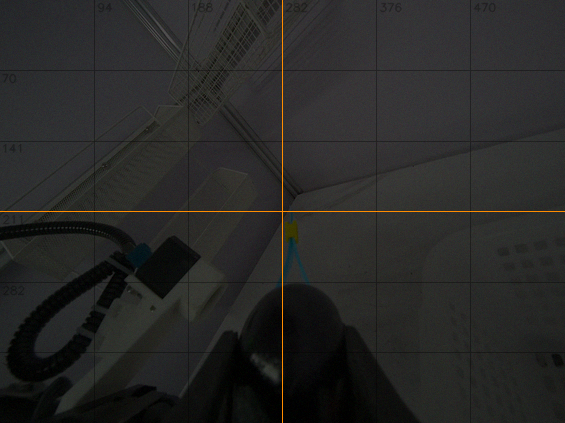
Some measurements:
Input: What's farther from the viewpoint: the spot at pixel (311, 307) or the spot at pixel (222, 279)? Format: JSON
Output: {"answer": "spot at pixel (222, 279)"}
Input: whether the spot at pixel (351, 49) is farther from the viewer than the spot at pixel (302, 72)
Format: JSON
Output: {"answer": false}
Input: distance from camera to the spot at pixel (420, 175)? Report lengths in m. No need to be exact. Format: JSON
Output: {"answer_m": 0.42}
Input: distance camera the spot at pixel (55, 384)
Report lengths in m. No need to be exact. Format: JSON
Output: {"answer_m": 0.13}
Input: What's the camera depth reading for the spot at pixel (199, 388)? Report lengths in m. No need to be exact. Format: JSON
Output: {"answer_m": 0.07}
